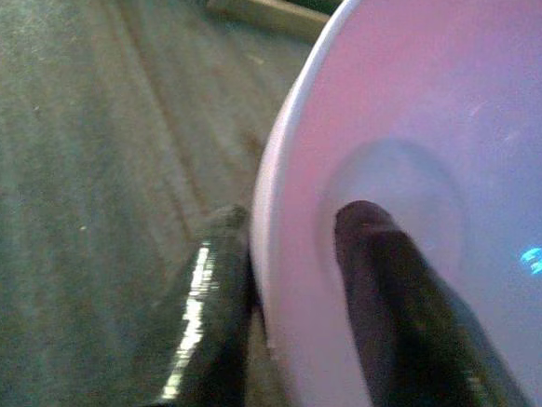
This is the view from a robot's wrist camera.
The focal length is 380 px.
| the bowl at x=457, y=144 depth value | 14 cm. |
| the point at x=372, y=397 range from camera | 7 cm. |
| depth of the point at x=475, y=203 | 14 cm. |
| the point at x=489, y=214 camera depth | 14 cm. |
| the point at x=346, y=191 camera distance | 12 cm. |
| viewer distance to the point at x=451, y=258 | 14 cm. |
